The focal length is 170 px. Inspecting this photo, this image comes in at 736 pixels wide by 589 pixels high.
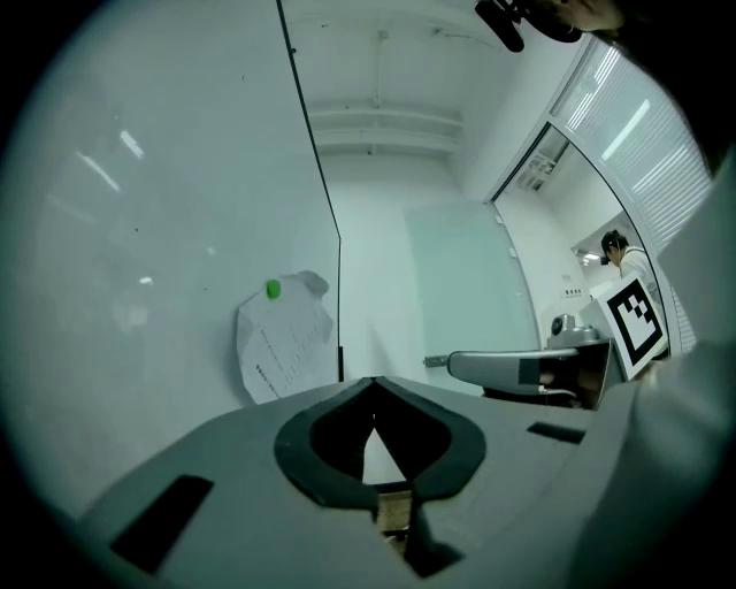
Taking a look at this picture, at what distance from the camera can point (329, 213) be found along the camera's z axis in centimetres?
67.1

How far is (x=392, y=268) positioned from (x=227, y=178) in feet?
4.22

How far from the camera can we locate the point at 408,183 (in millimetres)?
1743

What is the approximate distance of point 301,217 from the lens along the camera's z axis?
1.250 ft

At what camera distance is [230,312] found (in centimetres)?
16.3

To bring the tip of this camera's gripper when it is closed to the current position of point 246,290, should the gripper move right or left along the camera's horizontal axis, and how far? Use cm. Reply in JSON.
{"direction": "left", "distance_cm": 16.5}

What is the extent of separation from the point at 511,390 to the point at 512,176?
6.409 feet

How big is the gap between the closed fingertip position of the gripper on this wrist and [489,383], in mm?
89

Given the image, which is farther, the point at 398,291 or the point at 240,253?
the point at 398,291

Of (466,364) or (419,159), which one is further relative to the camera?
(419,159)

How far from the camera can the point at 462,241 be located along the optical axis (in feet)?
4.39

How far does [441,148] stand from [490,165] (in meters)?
0.74

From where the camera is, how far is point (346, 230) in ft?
4.95

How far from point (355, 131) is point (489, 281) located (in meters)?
2.11

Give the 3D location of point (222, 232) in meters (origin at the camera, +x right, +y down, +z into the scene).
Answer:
(-0.161, -0.066, 0.150)

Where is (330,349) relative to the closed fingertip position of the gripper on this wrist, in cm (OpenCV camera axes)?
(-14.9, 14.8, 48.6)

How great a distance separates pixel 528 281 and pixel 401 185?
1.60m

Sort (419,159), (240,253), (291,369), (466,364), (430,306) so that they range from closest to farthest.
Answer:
1. (466,364)
2. (240,253)
3. (291,369)
4. (430,306)
5. (419,159)

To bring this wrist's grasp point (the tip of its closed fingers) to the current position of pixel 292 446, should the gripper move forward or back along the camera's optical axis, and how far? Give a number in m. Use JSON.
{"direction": "back", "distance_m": 0.069}

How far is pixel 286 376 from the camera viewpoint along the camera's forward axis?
0.833ft

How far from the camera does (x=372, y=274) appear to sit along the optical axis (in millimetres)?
1367

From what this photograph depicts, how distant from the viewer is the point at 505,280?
1198 mm

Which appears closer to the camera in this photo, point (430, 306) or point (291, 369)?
point (291, 369)

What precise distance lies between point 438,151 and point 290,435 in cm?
287.1

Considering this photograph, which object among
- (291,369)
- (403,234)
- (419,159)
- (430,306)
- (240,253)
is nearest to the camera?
(240,253)

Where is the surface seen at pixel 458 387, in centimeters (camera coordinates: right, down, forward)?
(65.1, 69.6, 111.1)

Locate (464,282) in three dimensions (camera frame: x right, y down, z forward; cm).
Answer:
(73.1, -8.3, 125.4)
